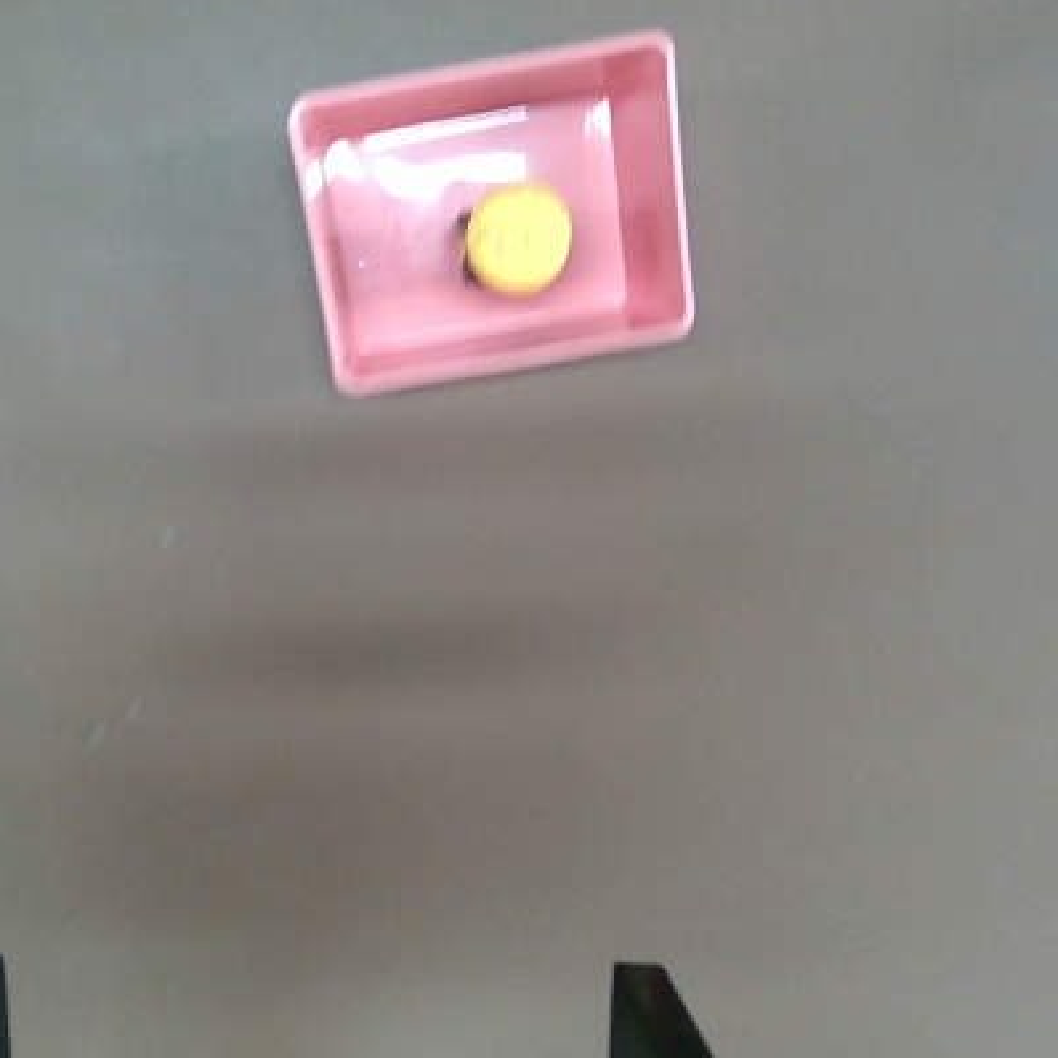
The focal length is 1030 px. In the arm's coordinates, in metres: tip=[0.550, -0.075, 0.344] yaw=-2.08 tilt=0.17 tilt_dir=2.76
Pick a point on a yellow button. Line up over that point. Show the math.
Yellow button: at (519, 224)
Spot straight below the gripper: (340, 533)
Offset right in the picture ≈ 0.070 m
Offset up in the picture ≈ 0.134 m
Picture right, in the arm's axes = (cos(yaw), sin(yaw)) = (cos(-2.08), sin(-2.08)) = (-0.487, -0.873)
Picture up, in the arm's axes = (-sin(yaw), cos(yaw)) = (0.873, -0.487)
Move = offset right × picture right + offset up × picture up = 0.070 × (-0.487, -0.873) + 0.134 × (0.873, -0.487) = (0.083, -0.126) m
Target = tip + move = (0.550, -0.075) + (0.083, -0.126) = (0.633, -0.201) m
Length of the move = √(0.083² + (-0.126)²) = 0.151 m
Lined up to begin with (within 0.02 m)? 0.151 ≥ 0.02, so no
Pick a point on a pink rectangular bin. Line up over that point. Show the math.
Pink rectangular bin: at (400, 152)
Spot straight below the gripper: (340, 533)
Offset right in the picture ≈ 0.030 m
Offset up in the picture ≈ 0.170 m
Picture right, in the arm's axes = (cos(yaw), sin(yaw)) = (cos(-2.08), sin(-2.08)) = (-0.487, -0.873)
Picture up, in the arm's axes = (-sin(yaw), cos(yaw)) = (0.873, -0.487)
Move = offset right × picture right + offset up × picture up = 0.030 × (-0.487, -0.873) + 0.170 × (0.873, -0.487) = (0.134, -0.109) m
Target = tip + move = (0.550, -0.075) + (0.134, -0.109) = (0.684, -0.184) m
Length of the move = √(0.134² + (-0.109)²) = 0.173 m
Lined up to begin with (within 0.02 m)? 0.173 ≥ 0.02, so no
